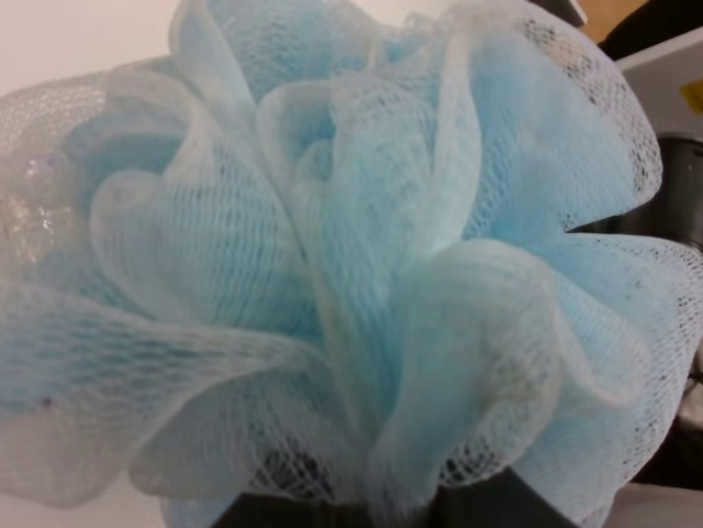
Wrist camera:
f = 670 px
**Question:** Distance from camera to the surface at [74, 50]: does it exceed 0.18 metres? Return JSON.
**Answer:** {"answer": true}

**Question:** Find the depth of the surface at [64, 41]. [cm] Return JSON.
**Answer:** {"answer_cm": 38.8}

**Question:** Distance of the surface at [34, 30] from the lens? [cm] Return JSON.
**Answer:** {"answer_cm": 37.8}

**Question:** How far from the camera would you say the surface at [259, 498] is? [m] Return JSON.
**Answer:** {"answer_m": 0.078}

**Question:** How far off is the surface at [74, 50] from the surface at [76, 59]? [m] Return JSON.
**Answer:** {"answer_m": 0.007}

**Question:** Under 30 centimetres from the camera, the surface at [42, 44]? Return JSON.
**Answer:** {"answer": false}

